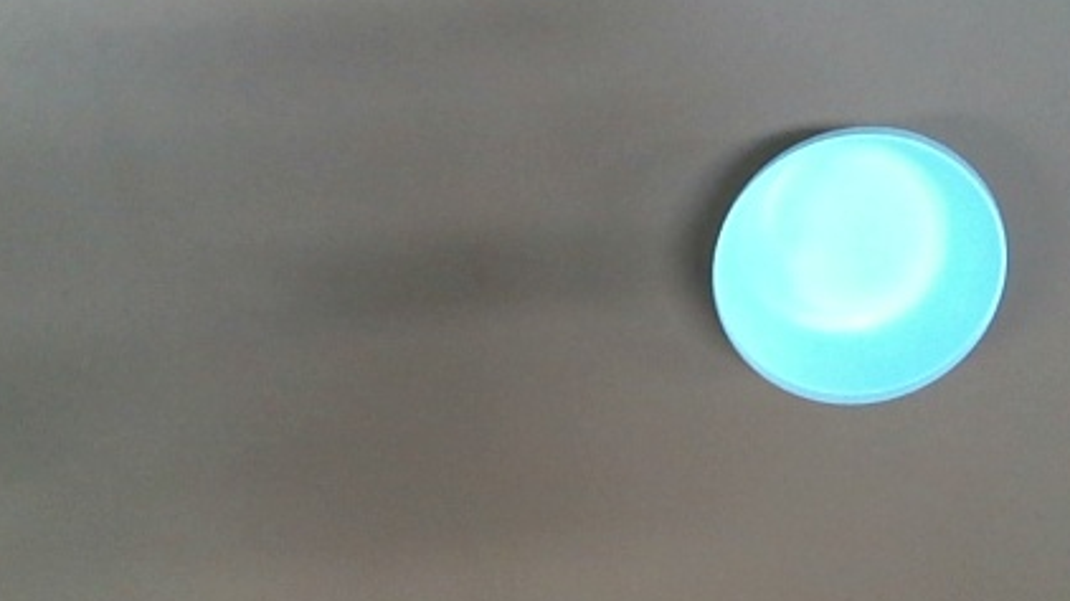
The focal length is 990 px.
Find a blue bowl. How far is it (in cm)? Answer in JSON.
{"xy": [860, 267], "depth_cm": 44.0}
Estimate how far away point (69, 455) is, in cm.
53.1
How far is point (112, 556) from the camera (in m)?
0.55
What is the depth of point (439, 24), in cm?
42.7
